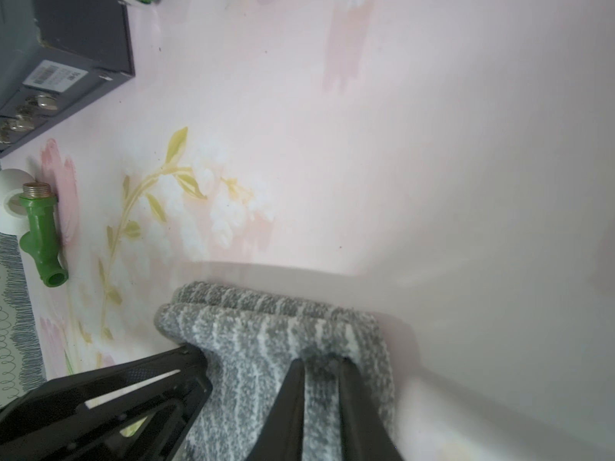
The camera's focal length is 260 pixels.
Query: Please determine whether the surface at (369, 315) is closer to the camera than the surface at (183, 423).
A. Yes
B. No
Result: A. Yes
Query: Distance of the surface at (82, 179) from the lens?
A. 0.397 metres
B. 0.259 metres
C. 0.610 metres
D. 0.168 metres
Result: B. 0.259 metres
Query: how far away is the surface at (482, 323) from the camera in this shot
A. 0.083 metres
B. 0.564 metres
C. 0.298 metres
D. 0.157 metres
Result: A. 0.083 metres
